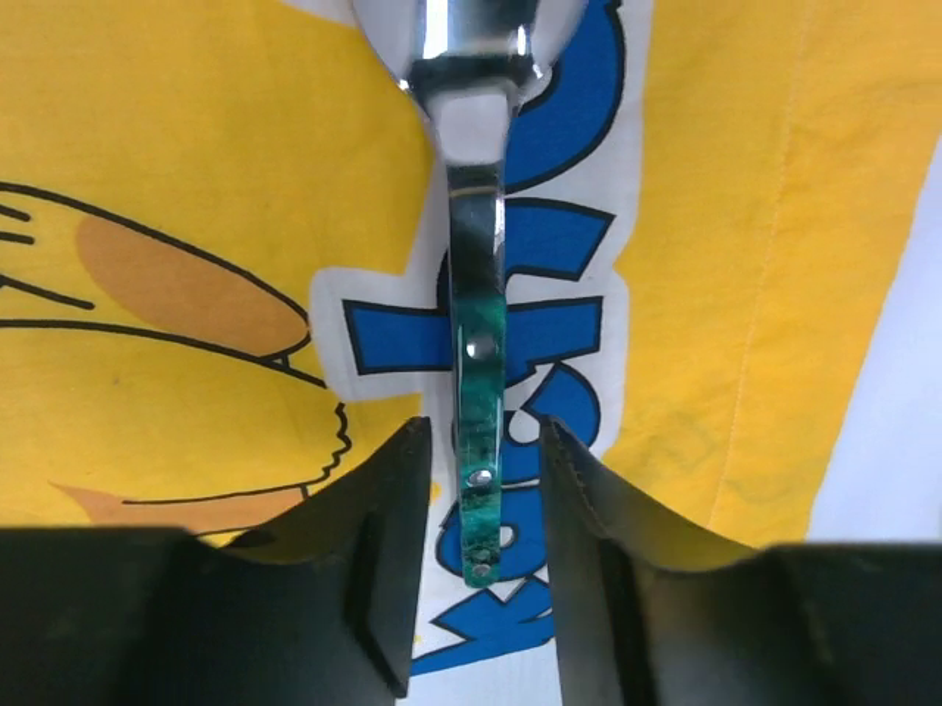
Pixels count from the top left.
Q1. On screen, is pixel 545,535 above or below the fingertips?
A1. below

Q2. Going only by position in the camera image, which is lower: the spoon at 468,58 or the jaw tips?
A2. the jaw tips

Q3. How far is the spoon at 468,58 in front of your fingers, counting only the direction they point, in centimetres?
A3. 2.1 cm

